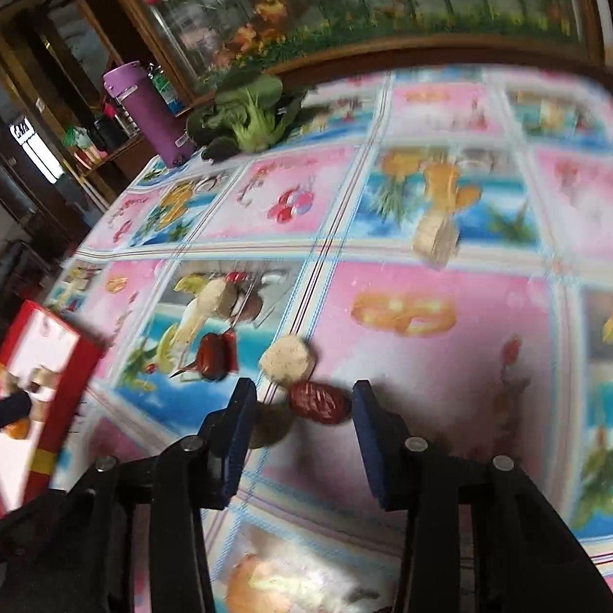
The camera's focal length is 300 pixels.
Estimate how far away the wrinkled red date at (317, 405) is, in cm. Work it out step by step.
Physical size ≈ 1.7 cm
Edge pixels: (314, 422), (323, 383)
Size in the image = √((323 − 314)² + (422 − 383)²) = 40 px
Depth = focal length × physical size / size in the image = 300 × 1.7 / 40 = 12.8 cm
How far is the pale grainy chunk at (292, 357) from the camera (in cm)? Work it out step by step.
Physical size ≈ 2.5 cm
Edge pixels: (269, 380), (308, 344)
Size in the image = √((308 − 269)² + (380 − 344)²) = 53 px
Depth = focal length × physical size / size in the image = 300 × 2.5 / 53 = 14.2 cm
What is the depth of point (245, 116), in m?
0.277
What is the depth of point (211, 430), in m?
0.086
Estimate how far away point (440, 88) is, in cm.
26.3
